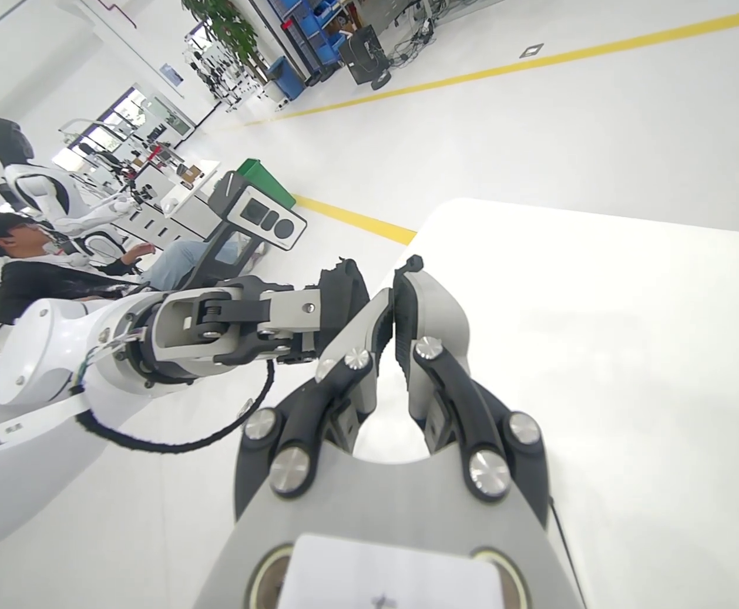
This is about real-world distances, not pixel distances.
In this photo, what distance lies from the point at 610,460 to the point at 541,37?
2.696 m

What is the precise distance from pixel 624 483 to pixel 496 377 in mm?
128

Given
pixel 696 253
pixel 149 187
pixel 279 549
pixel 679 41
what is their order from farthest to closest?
pixel 149 187 → pixel 679 41 → pixel 696 253 → pixel 279 549

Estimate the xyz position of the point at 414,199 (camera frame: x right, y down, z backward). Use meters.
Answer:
(0.296, -0.681, -1.613)

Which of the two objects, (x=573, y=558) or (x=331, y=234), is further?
(x=331, y=234)

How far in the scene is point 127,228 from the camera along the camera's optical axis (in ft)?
9.031

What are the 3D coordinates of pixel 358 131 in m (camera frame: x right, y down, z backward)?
(-0.107, -1.775, -2.555)

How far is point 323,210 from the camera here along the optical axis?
215.5 cm

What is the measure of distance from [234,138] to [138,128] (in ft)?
7.310

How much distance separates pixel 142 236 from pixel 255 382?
2.383m

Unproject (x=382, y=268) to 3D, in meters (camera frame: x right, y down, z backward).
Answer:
(0.085, -0.211, -1.486)

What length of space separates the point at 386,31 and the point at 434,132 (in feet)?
9.159

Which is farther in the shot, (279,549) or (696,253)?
(696,253)

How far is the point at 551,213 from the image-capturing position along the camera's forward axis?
14.34 inches

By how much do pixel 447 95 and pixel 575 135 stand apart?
125.1 centimetres

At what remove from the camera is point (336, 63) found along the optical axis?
3.836 meters

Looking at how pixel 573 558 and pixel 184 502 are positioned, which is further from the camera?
pixel 184 502

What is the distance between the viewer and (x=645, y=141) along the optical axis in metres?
0.961

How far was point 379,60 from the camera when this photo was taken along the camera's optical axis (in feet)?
9.059

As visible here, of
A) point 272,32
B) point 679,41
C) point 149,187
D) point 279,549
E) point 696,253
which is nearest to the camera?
point 279,549

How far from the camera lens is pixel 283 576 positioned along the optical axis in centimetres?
5.3

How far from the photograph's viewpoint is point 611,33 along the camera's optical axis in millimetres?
1291

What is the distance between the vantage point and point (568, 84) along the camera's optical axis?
1321 mm
